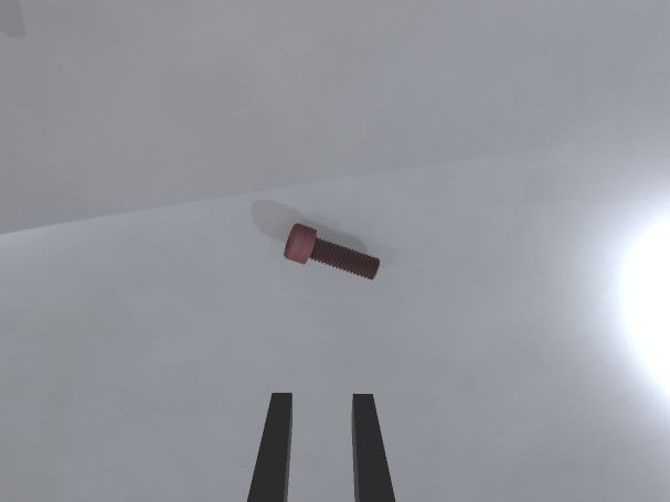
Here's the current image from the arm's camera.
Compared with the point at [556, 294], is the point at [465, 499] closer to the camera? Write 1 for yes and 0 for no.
0
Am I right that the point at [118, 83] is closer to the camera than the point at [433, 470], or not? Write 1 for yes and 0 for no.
1
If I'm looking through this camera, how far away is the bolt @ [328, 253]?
0.256 m
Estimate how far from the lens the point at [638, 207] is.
0.262 m
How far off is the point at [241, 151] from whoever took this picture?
0.246 m
